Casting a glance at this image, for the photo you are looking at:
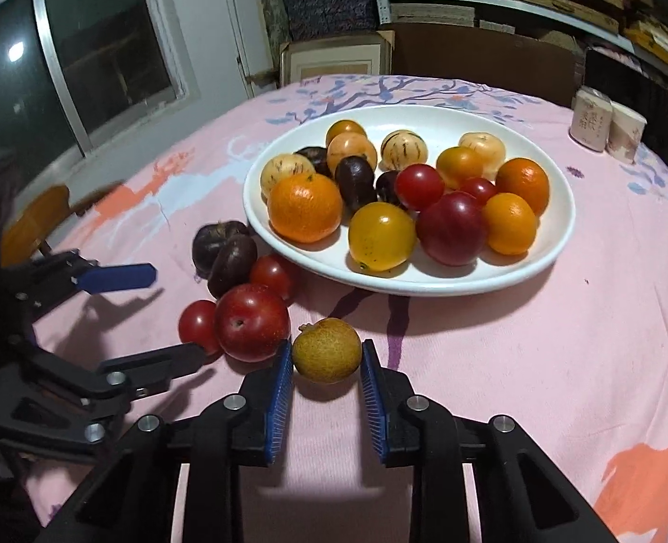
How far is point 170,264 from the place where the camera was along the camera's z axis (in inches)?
8.29

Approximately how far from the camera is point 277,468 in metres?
0.106

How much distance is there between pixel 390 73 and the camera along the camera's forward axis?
42.52 inches

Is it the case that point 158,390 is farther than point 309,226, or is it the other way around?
point 309,226

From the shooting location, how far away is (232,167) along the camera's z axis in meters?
0.298

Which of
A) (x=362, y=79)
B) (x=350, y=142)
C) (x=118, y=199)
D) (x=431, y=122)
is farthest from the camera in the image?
(x=362, y=79)

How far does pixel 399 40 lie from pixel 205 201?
129.2 cm

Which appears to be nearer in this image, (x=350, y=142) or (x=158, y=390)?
(x=158, y=390)

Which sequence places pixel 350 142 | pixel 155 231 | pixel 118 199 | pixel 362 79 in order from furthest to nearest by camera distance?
pixel 362 79, pixel 118 199, pixel 155 231, pixel 350 142

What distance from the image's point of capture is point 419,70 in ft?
3.408

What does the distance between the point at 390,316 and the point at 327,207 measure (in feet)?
0.238

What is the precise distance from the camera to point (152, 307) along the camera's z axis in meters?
0.182

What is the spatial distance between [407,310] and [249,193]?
134mm

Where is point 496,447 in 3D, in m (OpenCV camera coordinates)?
(0.043, 0.046, 0.057)

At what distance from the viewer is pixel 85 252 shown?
0.241 m

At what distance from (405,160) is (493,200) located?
0.305 ft

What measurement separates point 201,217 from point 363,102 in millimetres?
314

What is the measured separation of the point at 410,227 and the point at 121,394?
0.515 feet

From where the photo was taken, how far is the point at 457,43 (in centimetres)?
86.9

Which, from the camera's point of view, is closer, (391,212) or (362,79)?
(391,212)

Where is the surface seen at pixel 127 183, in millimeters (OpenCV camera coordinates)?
(-306, -133, 338)

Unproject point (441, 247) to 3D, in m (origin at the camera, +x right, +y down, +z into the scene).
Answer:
(0.056, -0.013, 0.145)

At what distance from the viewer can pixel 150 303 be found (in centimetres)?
18.5
